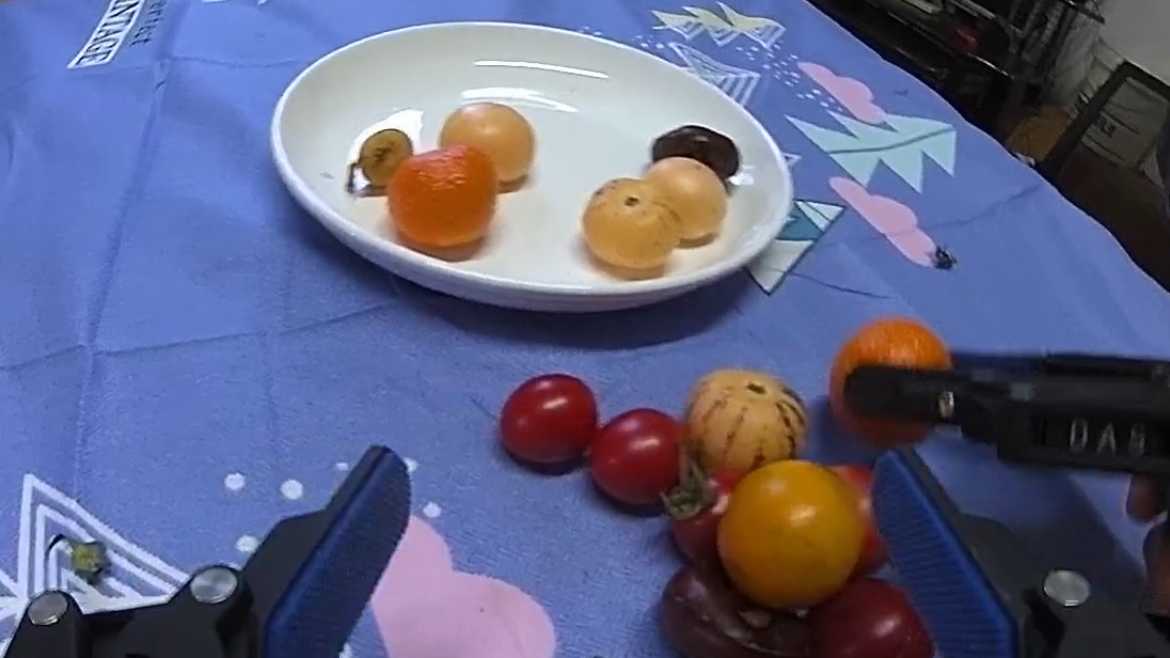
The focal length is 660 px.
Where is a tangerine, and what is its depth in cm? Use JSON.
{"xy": [445, 189], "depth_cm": 24.3}
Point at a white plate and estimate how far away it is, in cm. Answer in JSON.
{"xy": [594, 97], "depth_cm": 40.1}
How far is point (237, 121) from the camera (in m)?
0.305
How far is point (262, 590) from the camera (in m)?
0.070
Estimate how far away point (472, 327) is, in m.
0.237
